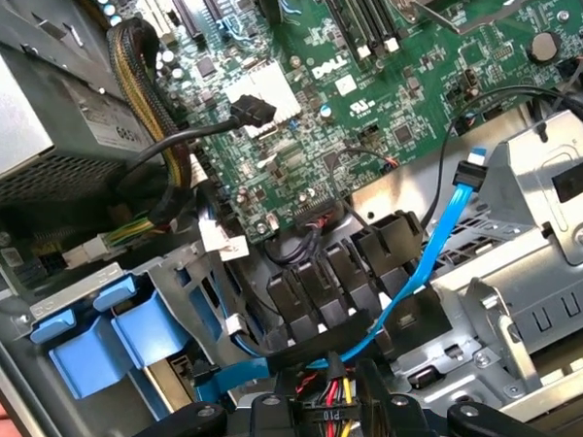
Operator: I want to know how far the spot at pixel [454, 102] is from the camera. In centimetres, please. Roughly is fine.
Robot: About 29 centimetres
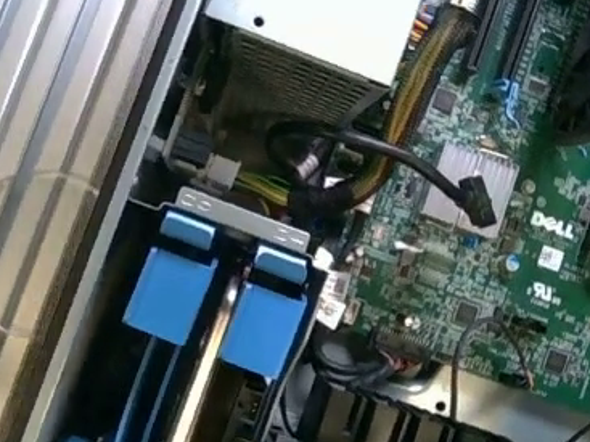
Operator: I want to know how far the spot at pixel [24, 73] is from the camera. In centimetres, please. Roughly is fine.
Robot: About 35 centimetres
